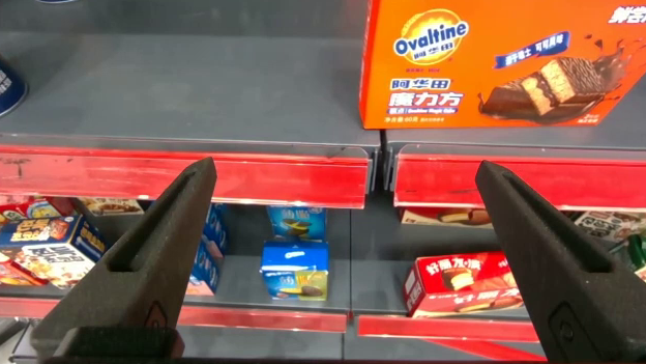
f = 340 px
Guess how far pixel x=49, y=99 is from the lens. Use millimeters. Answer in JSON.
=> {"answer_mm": 282}
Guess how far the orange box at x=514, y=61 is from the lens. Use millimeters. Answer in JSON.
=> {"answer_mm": 202}
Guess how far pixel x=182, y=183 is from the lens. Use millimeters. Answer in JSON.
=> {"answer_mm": 105}
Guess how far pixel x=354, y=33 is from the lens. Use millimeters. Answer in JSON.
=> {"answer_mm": 338}
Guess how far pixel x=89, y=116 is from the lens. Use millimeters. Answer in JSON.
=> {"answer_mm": 268}
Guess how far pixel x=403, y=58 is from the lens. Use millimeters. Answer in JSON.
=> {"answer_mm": 202}
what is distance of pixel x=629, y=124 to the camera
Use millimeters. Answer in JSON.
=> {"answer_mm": 245}
